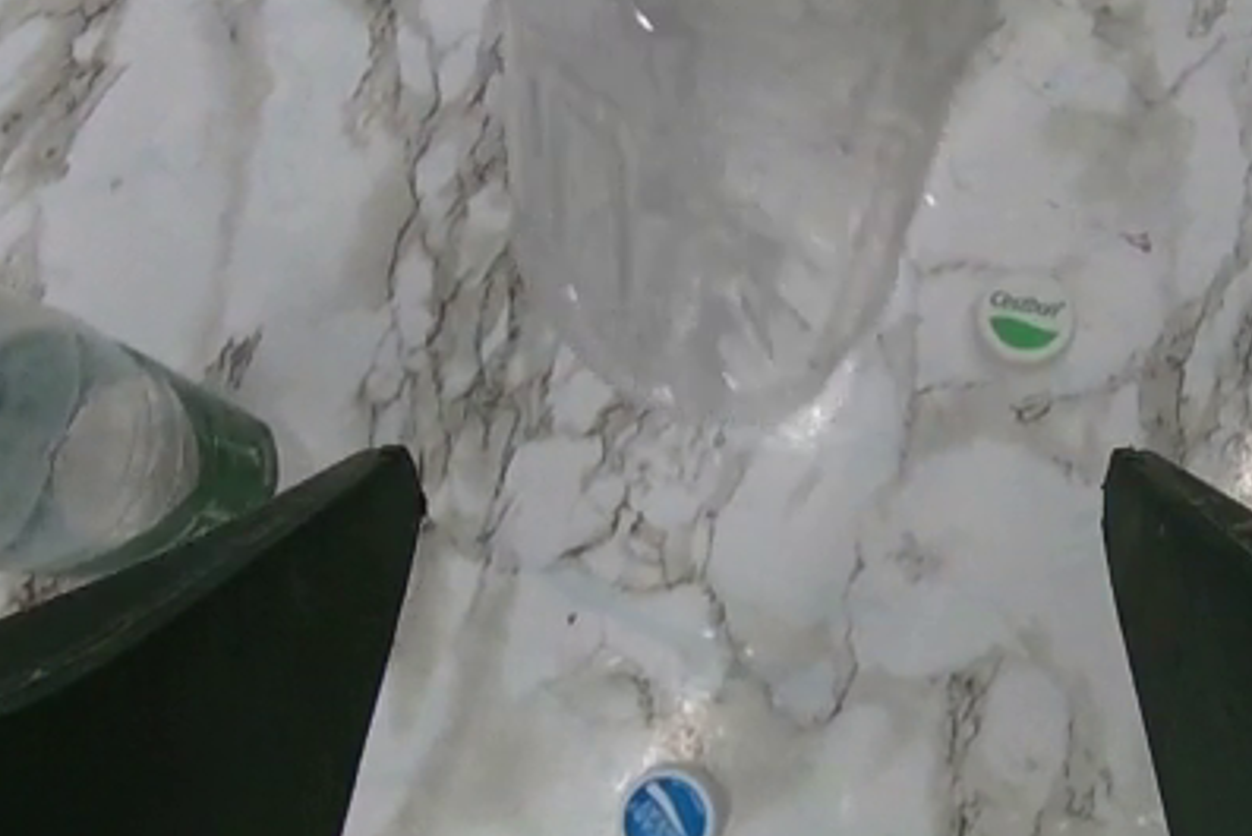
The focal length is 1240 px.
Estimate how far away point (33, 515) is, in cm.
26.5
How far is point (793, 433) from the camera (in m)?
0.403
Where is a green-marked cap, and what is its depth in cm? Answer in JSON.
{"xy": [1026, 320], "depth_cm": 40.6}
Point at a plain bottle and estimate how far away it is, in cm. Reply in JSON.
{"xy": [26, 430], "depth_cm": 25.6}
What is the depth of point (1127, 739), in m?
0.373
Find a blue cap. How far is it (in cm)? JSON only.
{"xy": [670, 818], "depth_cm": 35.8}
